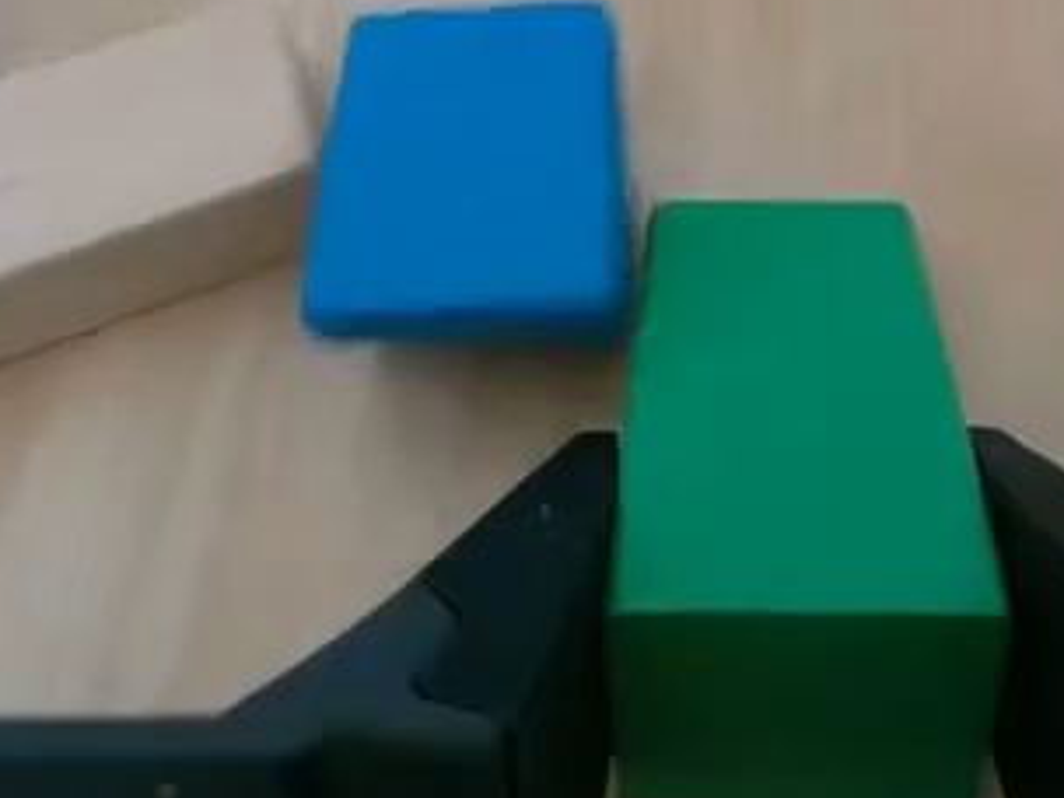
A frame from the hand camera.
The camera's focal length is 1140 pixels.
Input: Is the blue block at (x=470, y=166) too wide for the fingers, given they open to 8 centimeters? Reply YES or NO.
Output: NO
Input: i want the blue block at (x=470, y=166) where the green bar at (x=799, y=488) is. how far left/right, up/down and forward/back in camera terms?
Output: 2.9 centimeters to the right, 2.8 centimeters down, 2.3 centimeters back
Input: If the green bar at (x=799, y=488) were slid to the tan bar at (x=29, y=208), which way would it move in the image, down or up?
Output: up
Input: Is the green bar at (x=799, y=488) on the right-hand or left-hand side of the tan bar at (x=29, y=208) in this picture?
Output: right
